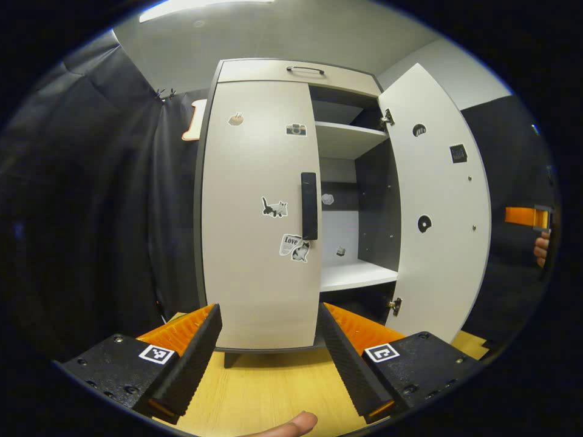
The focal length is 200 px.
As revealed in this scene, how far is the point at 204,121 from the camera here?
35.3cm

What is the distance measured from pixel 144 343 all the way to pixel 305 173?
1.159 ft

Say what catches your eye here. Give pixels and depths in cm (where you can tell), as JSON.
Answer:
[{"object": "shoe cabinet", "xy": [300, 70]}, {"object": "small sticker", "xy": [293, 243], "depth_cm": 38.4}]

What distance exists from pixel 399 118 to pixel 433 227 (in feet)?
1.02

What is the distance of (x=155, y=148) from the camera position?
705 millimetres

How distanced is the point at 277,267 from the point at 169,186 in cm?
67.3

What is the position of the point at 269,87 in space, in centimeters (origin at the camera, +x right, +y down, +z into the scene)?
(-4.3, -37.7, 38.5)

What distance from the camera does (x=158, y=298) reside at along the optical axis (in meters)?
0.71

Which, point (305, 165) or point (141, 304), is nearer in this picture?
point (305, 165)

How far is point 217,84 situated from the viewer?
0.36m

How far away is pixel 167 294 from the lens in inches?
28.36

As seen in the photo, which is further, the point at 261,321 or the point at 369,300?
the point at 369,300

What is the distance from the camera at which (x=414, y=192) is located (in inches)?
15.02

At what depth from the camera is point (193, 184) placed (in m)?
0.74

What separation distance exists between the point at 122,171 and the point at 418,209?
37.67 inches

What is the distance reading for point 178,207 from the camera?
28.90 inches

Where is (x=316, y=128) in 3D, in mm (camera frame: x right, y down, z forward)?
(70, -259, 444)

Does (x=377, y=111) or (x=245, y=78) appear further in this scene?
(x=377, y=111)
